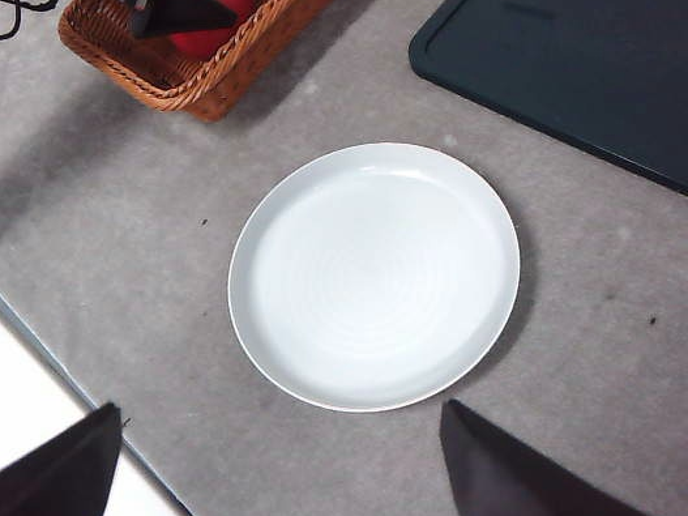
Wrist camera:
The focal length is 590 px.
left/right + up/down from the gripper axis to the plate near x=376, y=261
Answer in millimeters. 63 millimeters right, 57 millimeters down
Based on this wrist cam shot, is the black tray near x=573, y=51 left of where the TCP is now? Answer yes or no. no
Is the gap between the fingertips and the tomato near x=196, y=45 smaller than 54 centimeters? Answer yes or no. yes
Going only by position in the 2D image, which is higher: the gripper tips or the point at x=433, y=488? the gripper tips
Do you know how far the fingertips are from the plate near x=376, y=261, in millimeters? roughly 273 millimeters
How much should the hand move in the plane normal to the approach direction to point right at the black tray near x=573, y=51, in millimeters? 196 millimeters right, 71 millimeters up
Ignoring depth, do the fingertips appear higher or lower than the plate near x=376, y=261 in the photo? lower
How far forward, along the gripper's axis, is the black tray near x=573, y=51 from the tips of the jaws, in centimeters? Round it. roughly 32 centimeters
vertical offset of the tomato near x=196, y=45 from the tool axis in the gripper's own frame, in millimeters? 76 millimeters up
